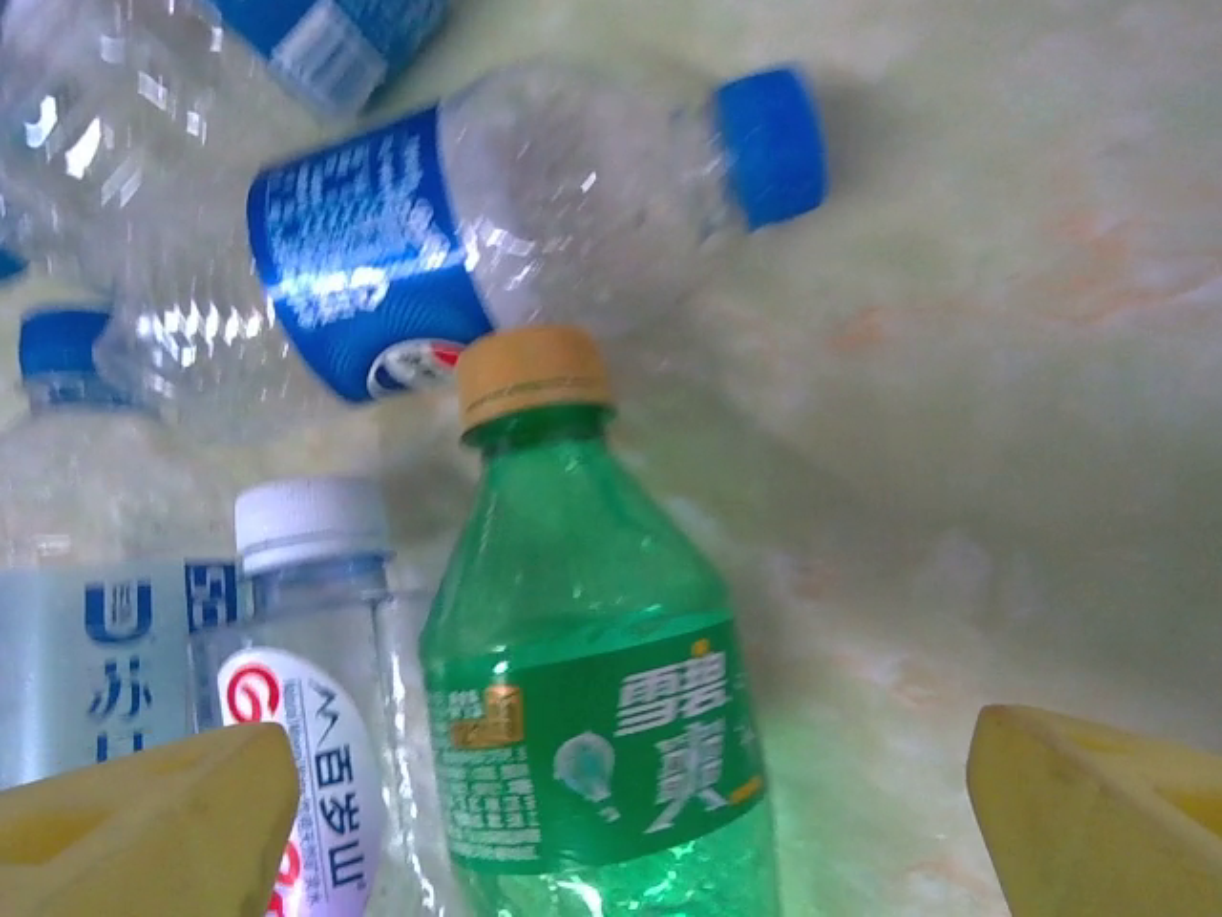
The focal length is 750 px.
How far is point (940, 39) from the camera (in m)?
0.172
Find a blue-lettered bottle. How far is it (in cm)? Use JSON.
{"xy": [117, 543], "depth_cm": 16.3}
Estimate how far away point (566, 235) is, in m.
0.145
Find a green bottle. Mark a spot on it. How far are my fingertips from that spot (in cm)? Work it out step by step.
Where the fingertips would meet: at (630, 751), depth ≈ 9.3 cm
Green bottle: at (604, 784), depth ≈ 11.3 cm
Forward = object depth - fingertip depth = 11.3 - 9.3 = 2.0 cm
Right of the fingertips ≈ -0.4 cm
Down from the fingertips ≈ 1.3 cm
Distance = sqrt(forward^2 + right^2 + down^2) = sqrt(2.0^2 + (-0.4)^2 + 1.3^2) = 2.4 cm
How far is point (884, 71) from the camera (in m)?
0.175
